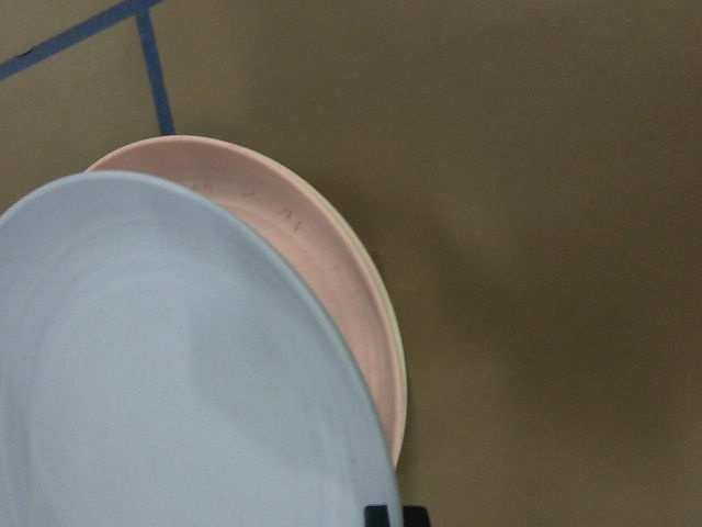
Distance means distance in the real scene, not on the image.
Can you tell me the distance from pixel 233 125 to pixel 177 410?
14.7 centimetres

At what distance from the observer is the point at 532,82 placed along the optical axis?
0.21m

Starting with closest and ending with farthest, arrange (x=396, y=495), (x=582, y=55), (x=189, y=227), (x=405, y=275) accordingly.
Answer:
(x=396, y=495) → (x=189, y=227) → (x=582, y=55) → (x=405, y=275)

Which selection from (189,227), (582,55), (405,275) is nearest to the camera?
(189,227)

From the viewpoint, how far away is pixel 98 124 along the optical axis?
297 mm

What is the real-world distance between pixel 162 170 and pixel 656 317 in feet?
0.75

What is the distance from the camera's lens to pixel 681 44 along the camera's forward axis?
7.58 inches

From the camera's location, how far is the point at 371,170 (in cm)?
24.1

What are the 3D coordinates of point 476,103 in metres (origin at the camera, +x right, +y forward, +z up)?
(0.054, 0.221, 0.069)

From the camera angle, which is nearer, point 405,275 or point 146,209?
point 146,209

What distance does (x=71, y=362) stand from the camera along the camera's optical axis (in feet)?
0.68

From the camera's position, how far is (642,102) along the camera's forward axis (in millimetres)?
199

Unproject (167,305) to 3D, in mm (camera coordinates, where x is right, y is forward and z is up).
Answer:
(-70, 193, -17)

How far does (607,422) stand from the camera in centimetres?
21.5

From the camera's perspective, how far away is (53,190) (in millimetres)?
187

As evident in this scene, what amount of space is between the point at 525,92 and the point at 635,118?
0.04 metres

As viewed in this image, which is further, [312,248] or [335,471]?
[312,248]

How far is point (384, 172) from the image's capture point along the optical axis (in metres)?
0.24

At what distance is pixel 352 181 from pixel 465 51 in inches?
3.00

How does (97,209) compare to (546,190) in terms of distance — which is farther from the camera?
(546,190)

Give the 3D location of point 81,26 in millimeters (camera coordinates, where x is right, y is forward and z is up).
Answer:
(-158, 295, 137)

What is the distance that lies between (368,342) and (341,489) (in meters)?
0.07

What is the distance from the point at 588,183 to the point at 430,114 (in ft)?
0.24
